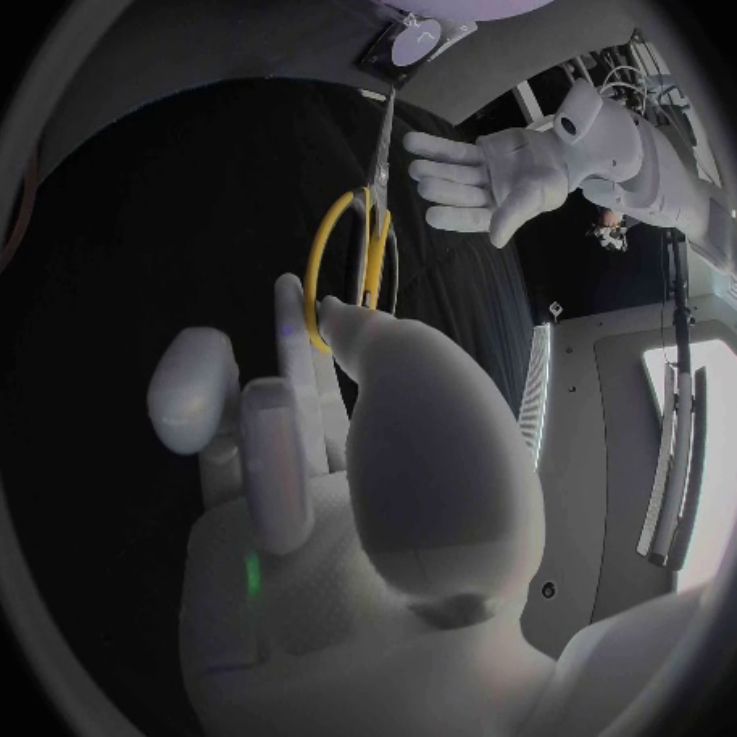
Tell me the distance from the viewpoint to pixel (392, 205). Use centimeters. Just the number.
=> 70
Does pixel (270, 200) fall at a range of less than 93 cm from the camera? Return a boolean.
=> true
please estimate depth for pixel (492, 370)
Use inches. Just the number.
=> 48
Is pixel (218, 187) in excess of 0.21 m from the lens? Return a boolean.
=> true
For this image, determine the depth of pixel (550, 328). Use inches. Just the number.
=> 81
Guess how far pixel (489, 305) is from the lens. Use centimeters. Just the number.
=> 124
